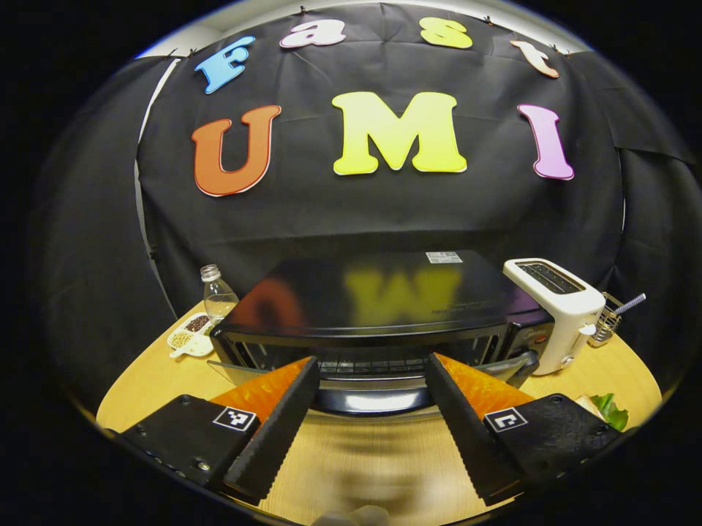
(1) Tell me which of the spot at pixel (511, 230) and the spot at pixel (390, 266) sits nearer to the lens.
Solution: Closer: the spot at pixel (390, 266)
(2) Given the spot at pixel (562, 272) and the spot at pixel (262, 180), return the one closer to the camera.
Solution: It's the spot at pixel (562, 272).
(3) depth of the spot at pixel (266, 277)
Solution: I'd say 28.6 cm.
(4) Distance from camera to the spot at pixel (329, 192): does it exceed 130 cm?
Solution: no
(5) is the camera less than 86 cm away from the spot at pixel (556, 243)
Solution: yes
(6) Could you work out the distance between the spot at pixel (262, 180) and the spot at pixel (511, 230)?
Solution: 67.6 cm or so.
